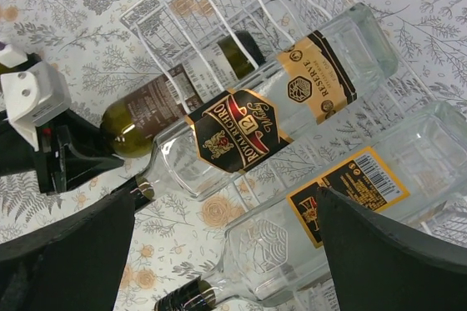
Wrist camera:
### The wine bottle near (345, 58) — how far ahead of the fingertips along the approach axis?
128 mm

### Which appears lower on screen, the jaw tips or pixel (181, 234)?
pixel (181, 234)

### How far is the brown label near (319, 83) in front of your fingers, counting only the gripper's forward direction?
116 mm

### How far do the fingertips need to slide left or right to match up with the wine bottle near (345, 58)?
90 mm right

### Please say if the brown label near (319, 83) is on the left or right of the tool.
right

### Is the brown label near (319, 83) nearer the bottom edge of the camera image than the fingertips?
no

